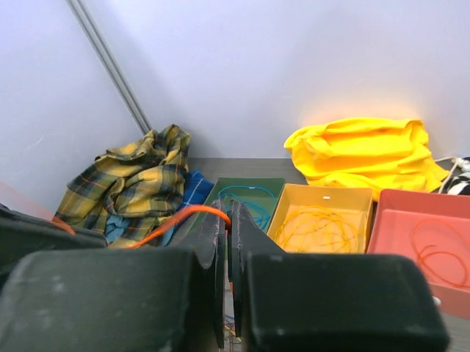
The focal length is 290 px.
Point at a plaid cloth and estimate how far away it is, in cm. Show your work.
Location: (134, 182)
Edge pixels: (105, 154), (161, 222)
Span in pixels = sqrt((161 - 105)**2 + (222 - 154)**2) = 88 px
True span ~ 21.6 cm
Distance = focal length * true span / span in pixels = 290 * 21.6 / 88 = 71.2 cm
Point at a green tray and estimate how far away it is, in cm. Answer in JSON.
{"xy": [273, 183], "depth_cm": 69.0}
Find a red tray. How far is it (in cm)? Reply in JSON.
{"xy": [415, 221], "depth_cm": 54.6}
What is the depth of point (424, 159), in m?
0.568
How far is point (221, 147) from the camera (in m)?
0.916
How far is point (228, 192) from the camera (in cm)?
75.8
